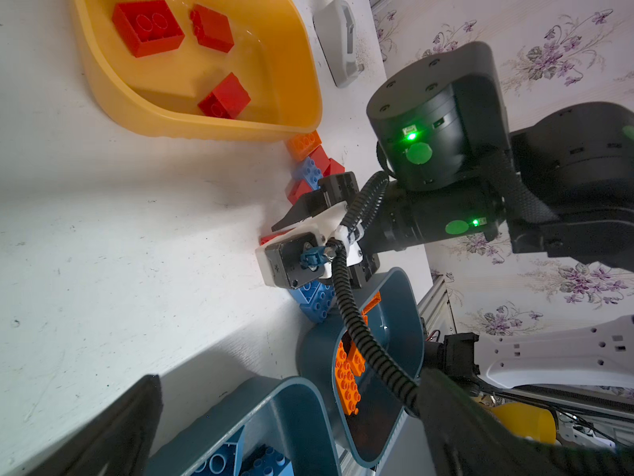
Of the spot at pixel [245, 232] and the spot at pixel [464, 118], the one farther from the camera is the spot at pixel [245, 232].
From where the picture was taken, the spot at pixel [592, 318] is about 0.66 m away.
The z-distance from the camera to the spot at pixel [173, 377] is 0.22 m.
The distance of the spot at pixel [592, 318] from the spot at pixel [245, 232] is about 0.81 m.
